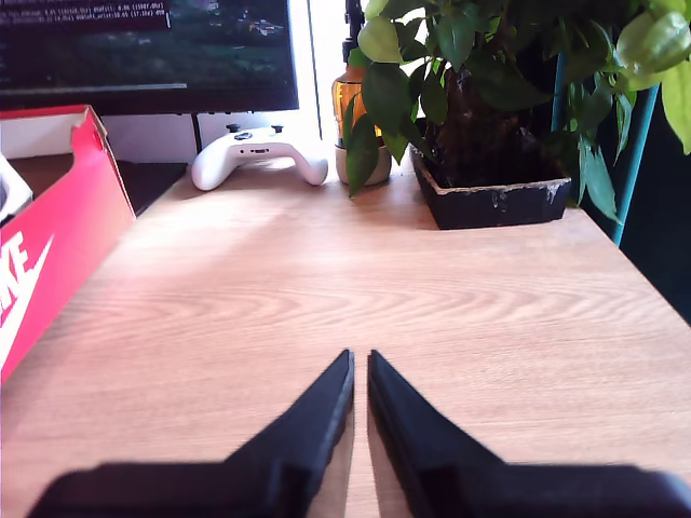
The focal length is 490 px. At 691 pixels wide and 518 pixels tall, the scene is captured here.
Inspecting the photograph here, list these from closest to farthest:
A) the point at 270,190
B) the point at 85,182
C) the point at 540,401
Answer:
the point at 540,401, the point at 85,182, the point at 270,190

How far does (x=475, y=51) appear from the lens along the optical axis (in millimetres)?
418

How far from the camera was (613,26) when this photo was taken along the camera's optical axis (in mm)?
381

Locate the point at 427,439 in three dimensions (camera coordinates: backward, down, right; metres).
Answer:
(-0.085, 0.031, 0.013)

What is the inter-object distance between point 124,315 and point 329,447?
0.334 m

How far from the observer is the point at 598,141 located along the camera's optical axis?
0.502 meters

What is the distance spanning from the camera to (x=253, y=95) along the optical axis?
436 millimetres

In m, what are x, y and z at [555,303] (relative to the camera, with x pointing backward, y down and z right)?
(-0.354, 0.032, 0.146)

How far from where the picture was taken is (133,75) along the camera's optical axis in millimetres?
437

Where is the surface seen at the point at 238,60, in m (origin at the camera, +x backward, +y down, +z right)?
(-0.421, -0.170, -0.097)

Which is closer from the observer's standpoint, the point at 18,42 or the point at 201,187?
the point at 18,42

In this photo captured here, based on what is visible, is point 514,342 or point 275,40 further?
point 275,40

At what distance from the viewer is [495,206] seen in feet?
1.446

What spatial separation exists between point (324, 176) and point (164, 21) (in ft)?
0.729

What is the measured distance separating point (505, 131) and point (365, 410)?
33.6 cm

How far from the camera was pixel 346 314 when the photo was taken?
359mm

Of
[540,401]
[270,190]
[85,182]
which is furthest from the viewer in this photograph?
[270,190]

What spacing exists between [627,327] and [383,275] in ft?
0.575

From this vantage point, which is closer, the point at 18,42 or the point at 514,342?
the point at 514,342

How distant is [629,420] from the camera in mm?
265

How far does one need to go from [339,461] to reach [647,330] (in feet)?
0.968

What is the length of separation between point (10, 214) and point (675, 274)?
713 mm

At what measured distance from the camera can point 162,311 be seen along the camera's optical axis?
378 mm
